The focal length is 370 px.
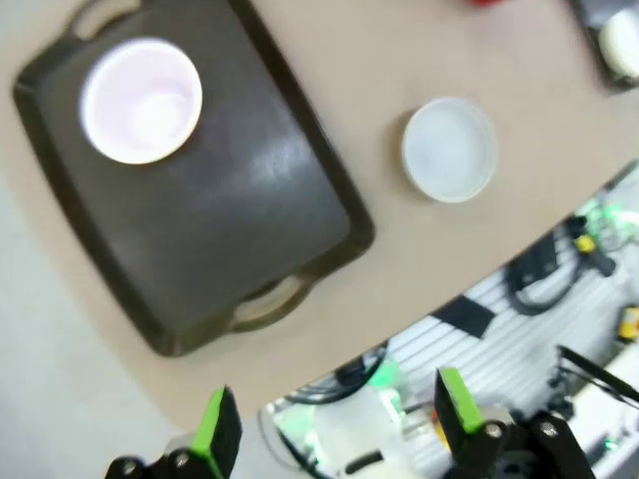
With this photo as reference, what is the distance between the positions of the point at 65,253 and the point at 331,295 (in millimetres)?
319

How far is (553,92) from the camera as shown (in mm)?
491

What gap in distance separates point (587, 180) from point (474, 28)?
35.2 cm

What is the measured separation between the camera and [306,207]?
0.408 meters

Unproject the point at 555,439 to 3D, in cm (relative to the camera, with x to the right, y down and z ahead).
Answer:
(6.4, 5.4, 7.5)

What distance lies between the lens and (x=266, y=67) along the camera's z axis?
14.18 inches

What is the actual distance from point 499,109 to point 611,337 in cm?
80.1

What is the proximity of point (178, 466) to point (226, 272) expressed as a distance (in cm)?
32.8

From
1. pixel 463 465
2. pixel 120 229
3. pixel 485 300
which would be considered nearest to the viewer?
pixel 463 465

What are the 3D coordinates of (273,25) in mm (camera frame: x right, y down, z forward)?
(-48, -233, 354)

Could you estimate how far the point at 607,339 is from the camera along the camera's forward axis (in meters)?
0.797

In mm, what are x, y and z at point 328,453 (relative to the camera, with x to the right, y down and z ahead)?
(16, 327, 502)

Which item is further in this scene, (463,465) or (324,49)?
(324,49)

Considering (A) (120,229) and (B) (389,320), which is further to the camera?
(B) (389,320)

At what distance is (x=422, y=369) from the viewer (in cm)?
71.5

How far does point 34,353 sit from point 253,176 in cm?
40.0

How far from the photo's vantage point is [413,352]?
694 millimetres

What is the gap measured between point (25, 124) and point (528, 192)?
68.0 centimetres

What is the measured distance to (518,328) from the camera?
2.581ft

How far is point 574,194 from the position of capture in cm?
54.5

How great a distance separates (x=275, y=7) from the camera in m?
0.350

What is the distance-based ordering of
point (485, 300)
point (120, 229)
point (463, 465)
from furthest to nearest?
point (485, 300), point (120, 229), point (463, 465)
